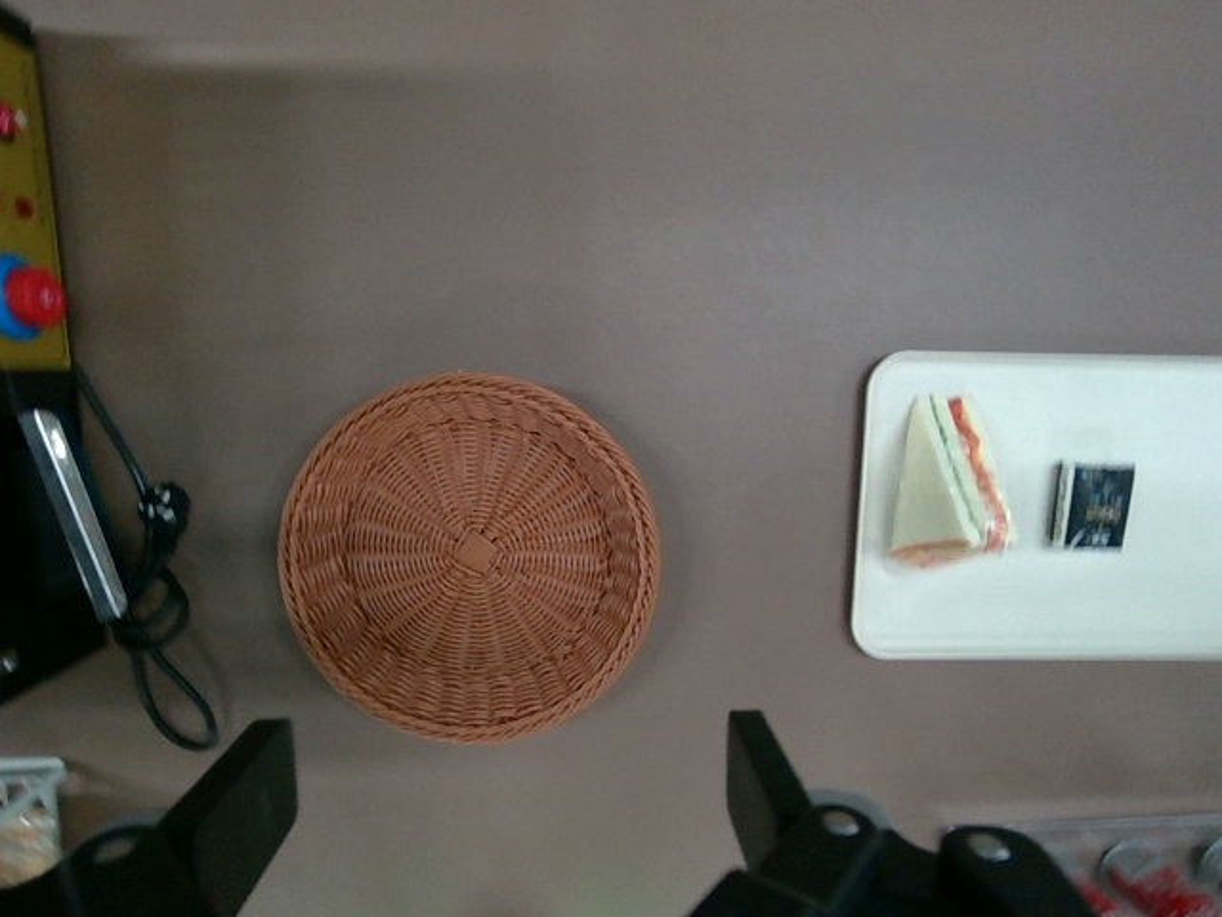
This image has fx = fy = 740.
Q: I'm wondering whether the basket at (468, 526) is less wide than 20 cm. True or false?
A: False.
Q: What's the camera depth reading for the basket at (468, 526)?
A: 60.8 cm.
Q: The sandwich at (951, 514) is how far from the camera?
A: 57.9 cm.
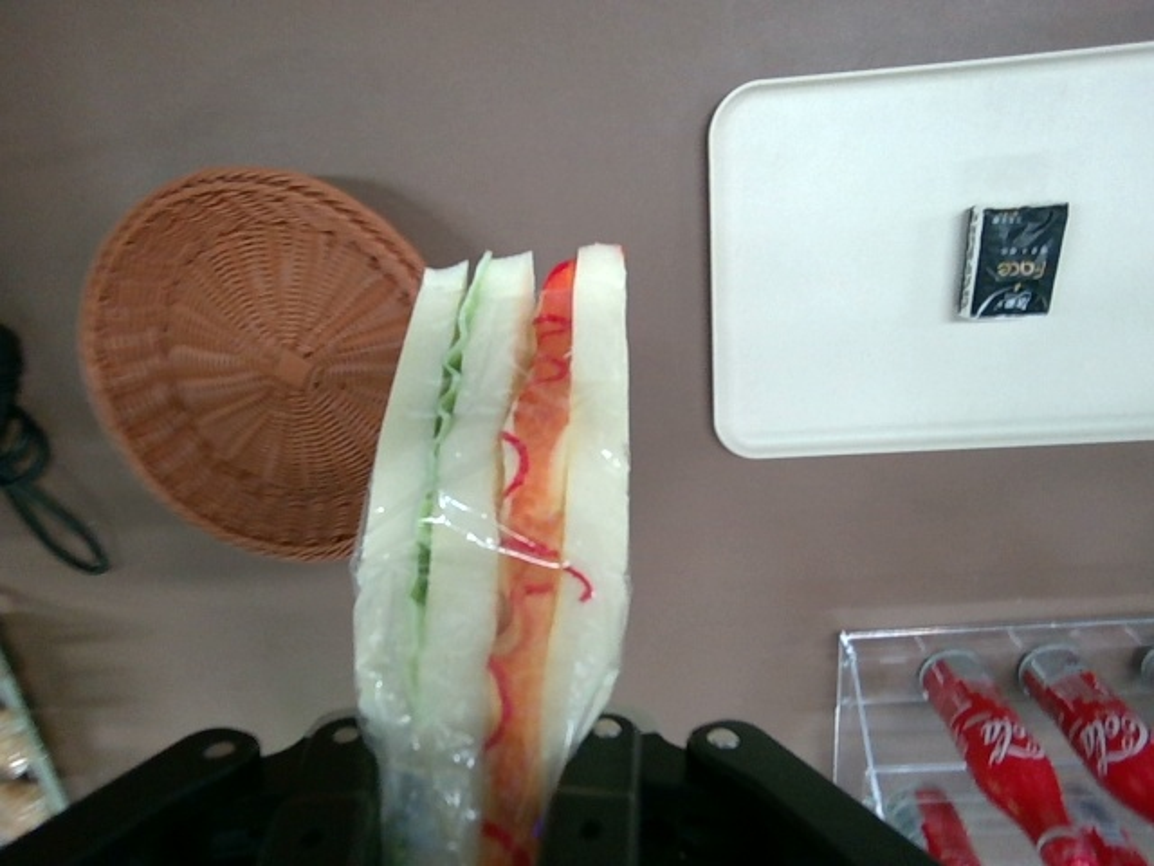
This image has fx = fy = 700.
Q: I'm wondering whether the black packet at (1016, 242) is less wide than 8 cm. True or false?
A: True.
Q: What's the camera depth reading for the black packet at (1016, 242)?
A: 46.2 cm.
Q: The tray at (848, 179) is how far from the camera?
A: 48.1 cm.
